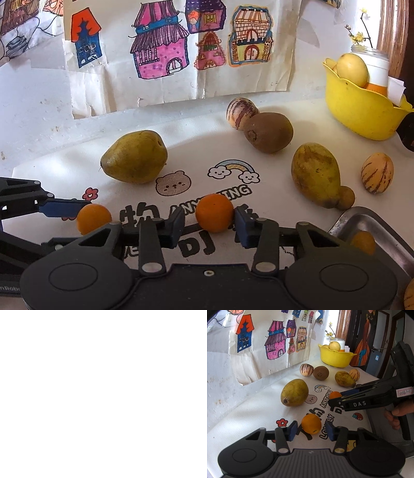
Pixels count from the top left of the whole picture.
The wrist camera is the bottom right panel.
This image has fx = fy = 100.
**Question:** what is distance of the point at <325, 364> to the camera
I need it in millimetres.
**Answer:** 496 millimetres

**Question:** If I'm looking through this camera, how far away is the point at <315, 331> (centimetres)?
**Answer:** 40.0 centimetres

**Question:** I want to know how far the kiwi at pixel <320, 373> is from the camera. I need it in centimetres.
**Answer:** 30.9 centimetres

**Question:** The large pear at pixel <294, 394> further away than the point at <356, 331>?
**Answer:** no

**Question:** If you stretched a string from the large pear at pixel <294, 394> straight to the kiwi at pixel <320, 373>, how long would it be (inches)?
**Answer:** 6.5 inches

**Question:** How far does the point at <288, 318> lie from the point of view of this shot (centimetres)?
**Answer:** 19.9 centimetres

